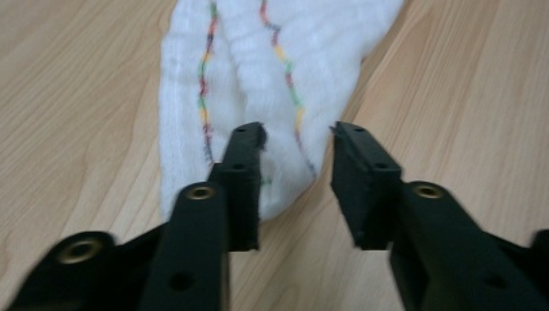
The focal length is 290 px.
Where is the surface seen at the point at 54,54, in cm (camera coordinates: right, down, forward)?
(-14.5, -6.7, 19.3)

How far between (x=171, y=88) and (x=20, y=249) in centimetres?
10.8

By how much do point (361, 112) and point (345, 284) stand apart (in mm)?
91

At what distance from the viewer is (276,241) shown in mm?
136

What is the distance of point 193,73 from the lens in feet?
0.567

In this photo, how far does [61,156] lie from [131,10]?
116 millimetres

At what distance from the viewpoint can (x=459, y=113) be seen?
16.1 centimetres

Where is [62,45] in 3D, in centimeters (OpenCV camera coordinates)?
(-14.3, -7.4, 19.7)

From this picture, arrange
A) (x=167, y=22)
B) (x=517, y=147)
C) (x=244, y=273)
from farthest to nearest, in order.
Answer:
1. (x=167, y=22)
2. (x=517, y=147)
3. (x=244, y=273)

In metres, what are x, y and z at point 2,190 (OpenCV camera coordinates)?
(-0.142, 0.018, 0.153)

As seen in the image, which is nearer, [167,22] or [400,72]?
[400,72]

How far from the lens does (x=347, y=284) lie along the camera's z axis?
0.416ft

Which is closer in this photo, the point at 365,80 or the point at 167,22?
the point at 365,80

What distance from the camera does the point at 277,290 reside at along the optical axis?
127mm

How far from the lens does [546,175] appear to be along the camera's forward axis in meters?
0.144

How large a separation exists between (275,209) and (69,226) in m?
0.102

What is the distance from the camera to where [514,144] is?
0.152m

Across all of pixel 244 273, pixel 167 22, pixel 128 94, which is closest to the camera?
pixel 244 273

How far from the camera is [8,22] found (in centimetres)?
20.8

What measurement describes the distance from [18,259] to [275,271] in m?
0.121

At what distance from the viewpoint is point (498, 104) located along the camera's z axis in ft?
0.534

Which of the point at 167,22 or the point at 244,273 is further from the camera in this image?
the point at 167,22

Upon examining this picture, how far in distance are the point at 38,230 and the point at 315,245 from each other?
0.135 metres
